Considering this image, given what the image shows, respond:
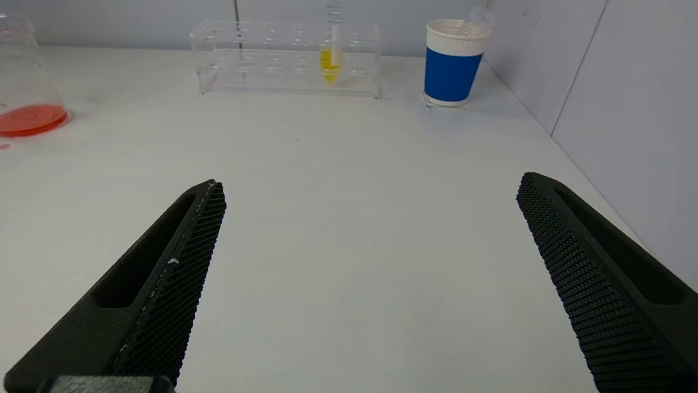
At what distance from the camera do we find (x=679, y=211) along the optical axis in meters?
0.290

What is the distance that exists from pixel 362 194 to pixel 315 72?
0.244 meters

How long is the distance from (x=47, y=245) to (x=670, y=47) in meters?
0.495

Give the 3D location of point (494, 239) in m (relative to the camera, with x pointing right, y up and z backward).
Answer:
(0.117, -0.035, -0.315)

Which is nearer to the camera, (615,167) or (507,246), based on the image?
(507,246)

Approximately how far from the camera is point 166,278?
3.29 inches

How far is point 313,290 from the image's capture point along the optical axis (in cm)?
26.6

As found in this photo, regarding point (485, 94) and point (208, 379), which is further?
point (485, 94)

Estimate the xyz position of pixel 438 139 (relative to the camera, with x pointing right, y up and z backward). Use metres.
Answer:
(0.100, 0.064, -0.444)

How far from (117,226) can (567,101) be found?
18.15 inches

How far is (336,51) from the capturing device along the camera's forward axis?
0.501 m

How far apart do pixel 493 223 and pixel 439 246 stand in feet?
0.198

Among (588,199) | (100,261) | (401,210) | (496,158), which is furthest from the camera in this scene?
(496,158)

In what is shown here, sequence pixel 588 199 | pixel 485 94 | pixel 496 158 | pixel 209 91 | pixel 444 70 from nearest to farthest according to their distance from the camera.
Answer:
pixel 588 199
pixel 496 158
pixel 444 70
pixel 209 91
pixel 485 94

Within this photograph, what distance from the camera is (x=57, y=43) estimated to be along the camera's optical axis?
65.2 cm

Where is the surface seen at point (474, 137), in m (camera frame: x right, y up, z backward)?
(0.144, 0.067, -0.450)

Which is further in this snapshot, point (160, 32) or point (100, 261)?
point (160, 32)

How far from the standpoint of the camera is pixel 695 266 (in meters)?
0.277

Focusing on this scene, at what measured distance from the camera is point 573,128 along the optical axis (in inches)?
16.53

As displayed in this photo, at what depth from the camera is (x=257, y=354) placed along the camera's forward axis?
0.226m

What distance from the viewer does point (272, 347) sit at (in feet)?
0.756

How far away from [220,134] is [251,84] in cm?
13.0

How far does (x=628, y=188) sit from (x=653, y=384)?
331 mm
